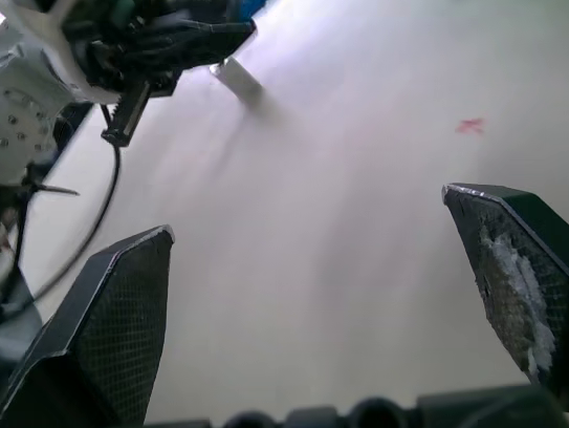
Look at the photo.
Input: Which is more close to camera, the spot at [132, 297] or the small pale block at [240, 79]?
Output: The spot at [132, 297] is closer.
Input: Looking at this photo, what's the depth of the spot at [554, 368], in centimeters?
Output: It's about 6.5cm away.
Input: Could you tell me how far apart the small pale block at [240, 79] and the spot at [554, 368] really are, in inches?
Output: Somewhere around 12.3in.
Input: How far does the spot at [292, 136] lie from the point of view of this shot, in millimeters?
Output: Somewhere near 279mm.
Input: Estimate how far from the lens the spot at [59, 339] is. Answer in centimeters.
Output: 6.0cm, roughly.
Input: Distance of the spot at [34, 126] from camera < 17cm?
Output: no
